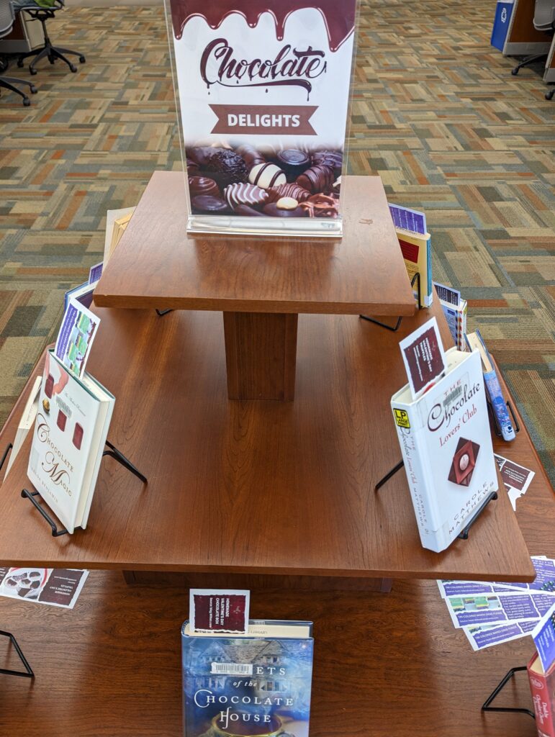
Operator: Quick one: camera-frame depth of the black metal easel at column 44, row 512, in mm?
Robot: 1121 mm
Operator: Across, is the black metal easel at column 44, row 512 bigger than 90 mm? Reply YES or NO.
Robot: YES
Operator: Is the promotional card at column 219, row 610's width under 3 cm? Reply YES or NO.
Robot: NO
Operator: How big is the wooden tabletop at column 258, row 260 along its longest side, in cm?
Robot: 34.2 cm
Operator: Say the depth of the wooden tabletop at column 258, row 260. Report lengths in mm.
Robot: 1124 mm
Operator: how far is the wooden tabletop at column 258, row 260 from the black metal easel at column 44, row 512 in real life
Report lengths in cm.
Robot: 39.0 cm
